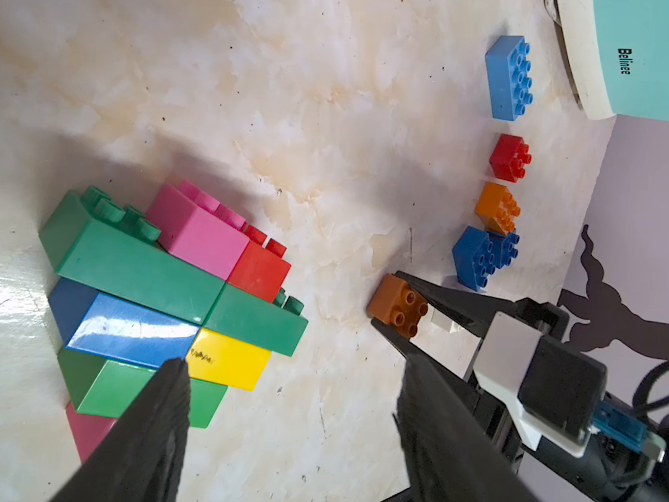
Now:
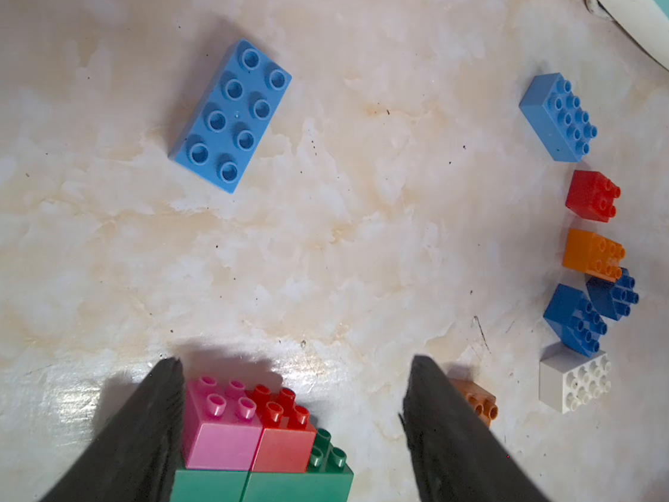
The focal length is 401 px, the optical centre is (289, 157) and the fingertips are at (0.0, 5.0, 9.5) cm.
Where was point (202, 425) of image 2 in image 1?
[196, 211]
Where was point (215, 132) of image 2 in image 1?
out of view
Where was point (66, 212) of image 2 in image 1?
out of view
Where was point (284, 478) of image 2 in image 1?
[252, 301]
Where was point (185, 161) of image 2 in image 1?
out of view
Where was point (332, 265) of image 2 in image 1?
[322, 123]
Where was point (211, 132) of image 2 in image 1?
out of view
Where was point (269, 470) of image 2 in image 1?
[242, 287]
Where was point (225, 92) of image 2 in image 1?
out of view
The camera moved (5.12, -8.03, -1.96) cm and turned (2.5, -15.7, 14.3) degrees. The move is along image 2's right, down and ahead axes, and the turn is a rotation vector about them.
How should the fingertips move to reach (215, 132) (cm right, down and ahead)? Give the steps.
Match in image 1: out of view, so can't triangulate
Estimated depth ≈ 17.9 cm
Right of the camera = (x - centre x) · depth / focal length = (215 - 289) · 17.9 / 401 = -3.3 cm
Down from the camera = (y - centre y) · depth / focal length = (132 - 157) · 17.9 / 401 = -1.1 cm
From the fingertips = (right, down, depth) - fingertips = (-3.3, -1.1, 17.9) - (0.0, 5.0, 9.5) = (-3.3, -6.1, 8.4) cm
Would closing now pinch that exact spot? no
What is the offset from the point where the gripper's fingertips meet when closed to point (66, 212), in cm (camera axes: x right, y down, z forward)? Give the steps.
Match in image 1: out of view, so can't triangulate
Estimated depth ≈ 17.5 cm
Right of the camera = (x - centre x) · depth / focal length = (66 - 289) · 17.5 / 401 = -9.7 cm
Down from the camera = (y - centre y) · depth / focal length = (212 - 157) · 17.5 / 401 = 2.4 cm
From the fingertips = (right, down, depth) - fingertips = (-9.7, 2.4, 17.5) - (0.0, 5.0, 9.5) = (-9.7, -2.6, 8.0) cm
Would closing now pinch that exact spot? no
